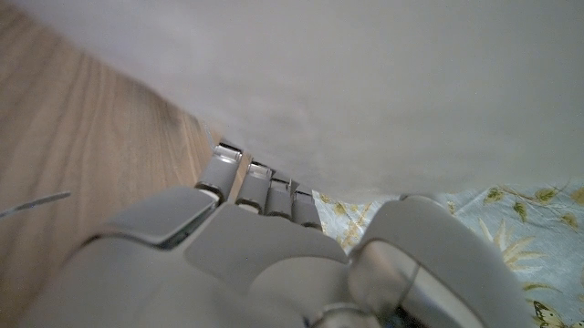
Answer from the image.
(1) Report the depth value at the spot at (75, 101).
Solution: roughly 0.114 metres
(2) What depth does the camera see the spot at (78, 133) at?
Solution: roughly 0.104 metres
(3) How much distance separates the camera from the spot at (151, 131)?
Solution: roughly 0.166 metres
(4) what depth is the spot at (95, 127) at
Solution: roughly 0.116 metres
(5) What depth does the camera see the spot at (150, 158) at?
Solution: roughly 0.144 metres
(6) How far away does the spot at (148, 140) sit from the point where this was shot?
Solution: roughly 0.154 metres
